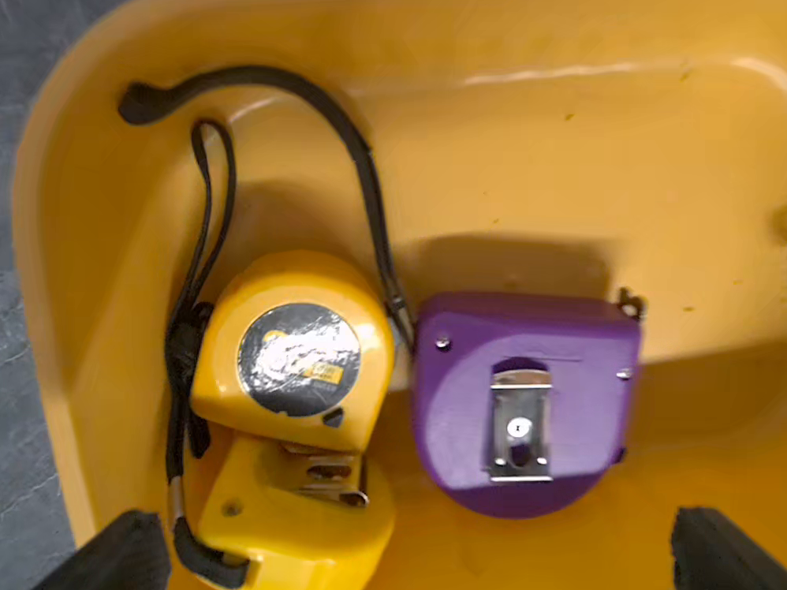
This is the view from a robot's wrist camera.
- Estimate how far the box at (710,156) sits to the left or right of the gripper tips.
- right: 0.108 meters
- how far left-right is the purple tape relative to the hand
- right: 0.036 meters
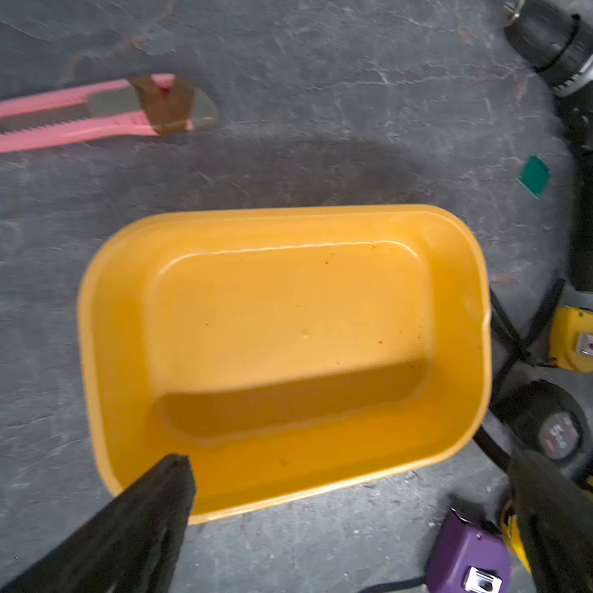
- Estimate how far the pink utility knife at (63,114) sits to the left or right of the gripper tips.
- left: 0.177 meters
